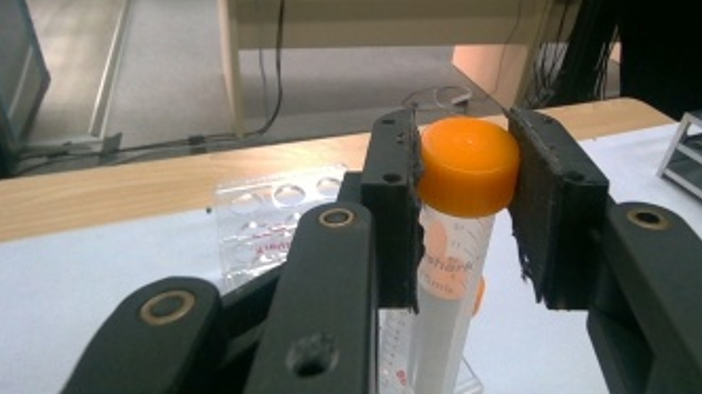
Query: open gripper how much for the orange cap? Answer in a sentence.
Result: I'd estimate 0.8 in.
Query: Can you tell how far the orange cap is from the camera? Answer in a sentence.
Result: The camera is 4.1 in from the orange cap.
